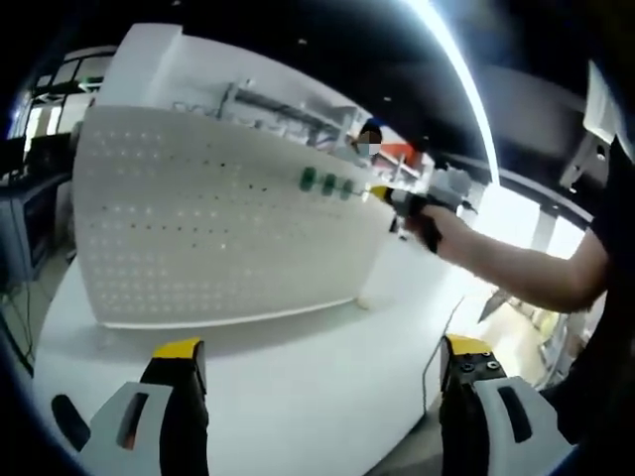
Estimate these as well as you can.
Can you tell me which is farther away, the spot at pixel 398,112 or the spot at pixel 429,201?
1) the spot at pixel 398,112 2) the spot at pixel 429,201
1

Estimate the real-world distance between the spot at pixel 461,104 and the spot at pixel 229,308.
1) 3582 mm 2) 841 mm 3) 1736 mm 4) 408 mm
1

Looking at this photo, what's the depth of the spot at pixel 481,354?
1) 69 mm 2) 140 mm
1

Say which is more distant from the camera: the spot at pixel 229,308 or the spot at pixel 259,156.
1) the spot at pixel 229,308 2) the spot at pixel 259,156
1

Is the spot at pixel 479,260 or the spot at pixel 461,104 the nearer one?
1) the spot at pixel 479,260 2) the spot at pixel 461,104
1

How far do you reckon the spot at pixel 429,201 is from the spot at pixel 398,112?
1) 1716 mm 2) 3687 mm
2

